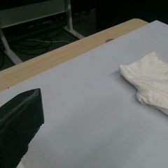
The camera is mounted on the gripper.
What depth would a depth sensor at the camera report for the spot at pixel 84,31? -> 1886 mm.
Please determine how far apart the cloth located at 164,87 and the spot at pixel 38,75 are. -> 295 mm.
Which object has the greater depth, the spot at pixel 81,16 or the cloth located at 164,87? -> The spot at pixel 81,16.
How far is the spot at pixel 143,157 from where the picture was taken? -> 236 mm.
How far is the spot at pixel 56,33 from me, looking through this camera? -> 1884 mm.
I want to know how far the spot at pixel 12,68 is from the camera. -> 439 mm.
What depth does the camera see the spot at pixel 68,10 at? -> 1735 mm.
